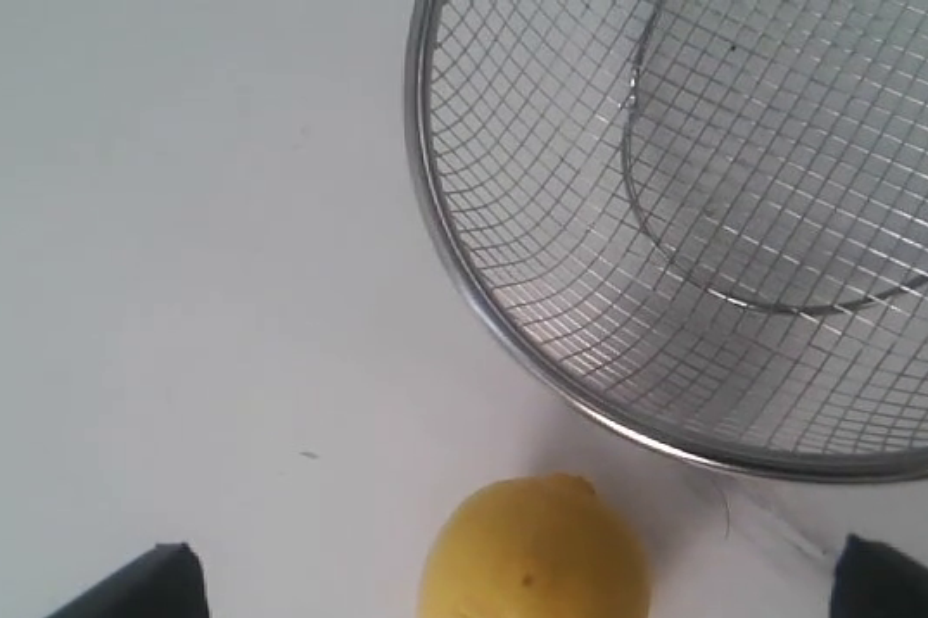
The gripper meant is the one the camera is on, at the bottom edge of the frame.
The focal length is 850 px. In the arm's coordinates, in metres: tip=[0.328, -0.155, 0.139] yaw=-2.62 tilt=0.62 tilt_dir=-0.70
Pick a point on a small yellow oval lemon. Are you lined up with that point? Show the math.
Small yellow oval lemon: at (534, 611)
Going straight down, the gripper lands at: (600, 589)
Error right in the picture ≈ -0.014 m
Error up in the picture ≈ -0.005 m
Picture right, in the arm's axes = (cos(yaw), sin(yaw)) = (cos(-2.62), sin(-2.62)) = (-0.867, -0.498)
Picture up, in the arm's axes = (-sin(yaw), cos(yaw)) = (0.498, -0.867)
Move = error right × picture right + error up × picture up = -0.014 × (-0.867, -0.498) + (-0.005) × (0.498, -0.867) = (0.010, 0.011) m
Goal = tip + move = (0.328, -0.155) + (0.010, 0.011) = (0.338, -0.144) m
Distance to move = √(0.010² + 0.011²) = 0.015 m
Lined up (within 0.02 m)? 0.015 < 0.02, so yes
